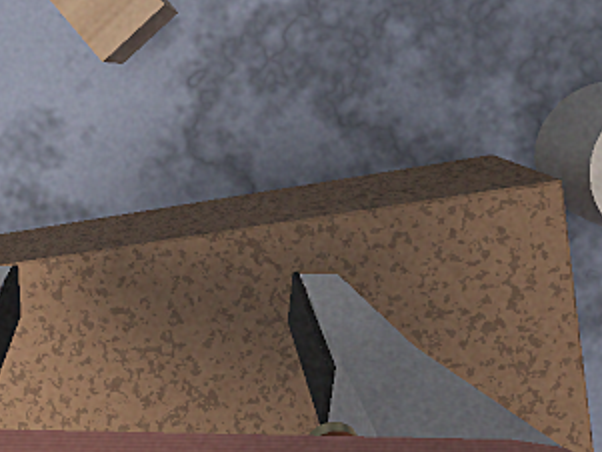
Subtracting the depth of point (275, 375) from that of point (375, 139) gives 4.5 centimetres.
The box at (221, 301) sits 18.2 centimetres from the camera.
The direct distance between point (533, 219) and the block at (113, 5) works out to 13.1 centimetres.
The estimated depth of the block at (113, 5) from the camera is 19.5 centimetres.
